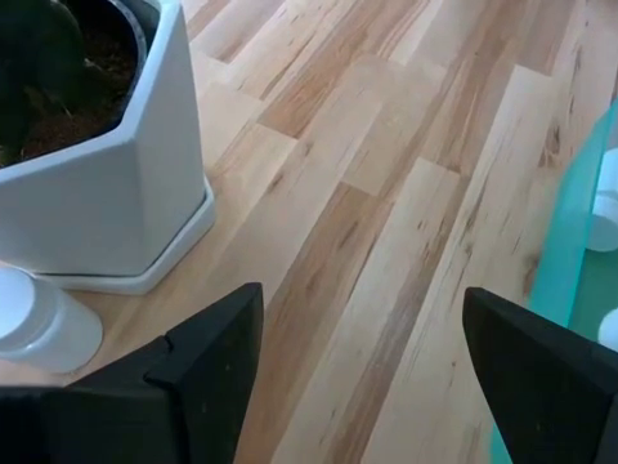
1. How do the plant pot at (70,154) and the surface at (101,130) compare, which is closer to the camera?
the plant pot at (70,154)
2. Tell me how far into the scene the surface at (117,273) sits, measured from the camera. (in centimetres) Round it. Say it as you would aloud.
twenty-four centimetres
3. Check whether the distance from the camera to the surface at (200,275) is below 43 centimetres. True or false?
true
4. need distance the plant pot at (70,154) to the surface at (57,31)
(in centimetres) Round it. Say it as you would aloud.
five centimetres
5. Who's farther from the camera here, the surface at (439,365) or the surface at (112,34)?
the surface at (439,365)
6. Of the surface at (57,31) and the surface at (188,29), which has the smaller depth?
the surface at (57,31)
